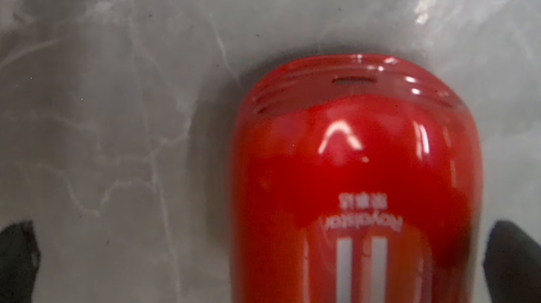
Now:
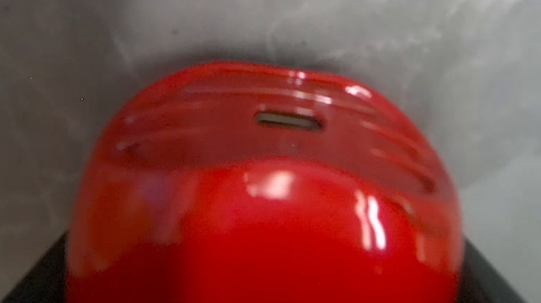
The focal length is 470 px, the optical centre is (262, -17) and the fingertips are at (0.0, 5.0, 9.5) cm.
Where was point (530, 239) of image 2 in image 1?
[503, 205]
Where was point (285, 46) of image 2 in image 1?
[329, 47]
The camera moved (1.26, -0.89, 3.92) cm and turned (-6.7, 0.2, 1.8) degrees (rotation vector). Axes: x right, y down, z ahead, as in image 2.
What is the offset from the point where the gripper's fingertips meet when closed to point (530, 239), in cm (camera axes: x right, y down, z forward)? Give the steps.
In image 1: (503, 205)
Lens distortion: small
With the camera's turn undone = (503, 205) rotated by (6.7, -0.2, -1.8) degrees = (496, 134)
Disparity in y = 134 - 239 = -105 px
Pixels from centre = 134 - (-17) = 151 px
Depth = (focal length * move down - pixels from centre * move ahead) / disparity = (470 * (-0.89) - 151 * 3.92) / (-105) = (-418.3 - 591.92) / (-105) = -1010.22 / (-105) = 9.6 cm
Right of the camera ≈ 5.5 cm
Down from the camera ≈ 4.9 cm
From the fingertips = (right, down, depth) - fingertips = (5.5, 4.9, 9.6) - (0.0, 5.0, 9.5) = (5.5, -0.1, 0.1) cm
Between the fingers? no
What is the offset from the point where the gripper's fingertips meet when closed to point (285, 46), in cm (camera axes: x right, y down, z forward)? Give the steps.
In image 1: (329, 47)
Lens distortion: small
With the camera's turn undone = (329, 47) rotated by (6.7, -0.2, -1.8) degrees = (328, -10)
Disparity in y = -10 - 46 = -56 px
Pixels from centre = -10 - (-17) = 7 px
Depth = (focal length * move down - pixels from centre * move ahead) / disparity = (470 * (-0.89) - 7 * 3.92) / (-56) = (-418.3 - 27.44) / (-56) = -445.74 / (-56) = 8.0 cm
Right of the camera = (x - centre x) * depth / focal length = (285 - 262) * 8.0 / 470 = 0.4 cm
Down from the camera = (y - centre y) * depth / focal length = (46 - (-17)) * 8.0 / 470 = 1.1 cm
From the fingertips = (right, down, depth) - fingertips = (0.4, 1.1, 8.0) - (0.0, 5.0, 9.5) = (0.4, -3.9, -1.5) cm
Between the fingers? no
